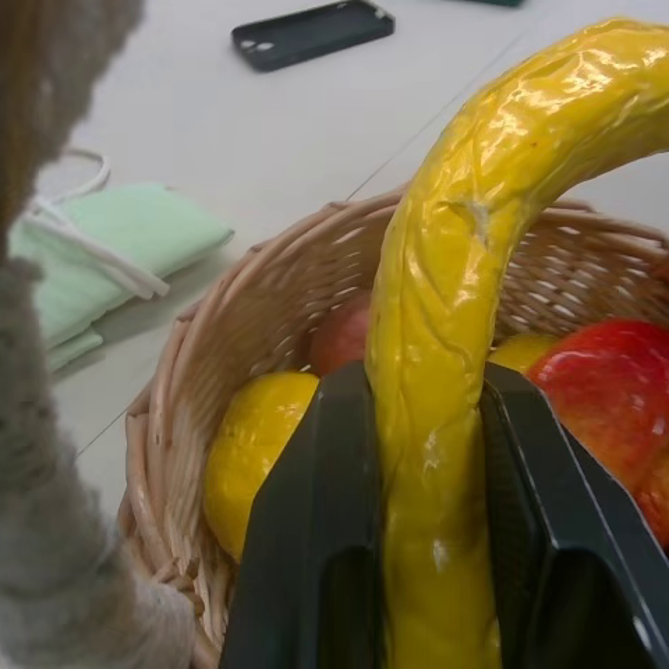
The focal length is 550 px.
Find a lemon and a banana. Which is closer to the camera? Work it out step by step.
Lemon: at (262, 417), depth: about 19.5 cm
Banana: at (625, 91), depth: about 9.0 cm
Compare the depths: 9.0 < 19.5
Closer: banana
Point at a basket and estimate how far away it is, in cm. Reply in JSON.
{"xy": [584, 268], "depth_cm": 21.5}
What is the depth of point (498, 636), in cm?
7.2
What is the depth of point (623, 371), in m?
0.171
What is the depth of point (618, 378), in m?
0.170
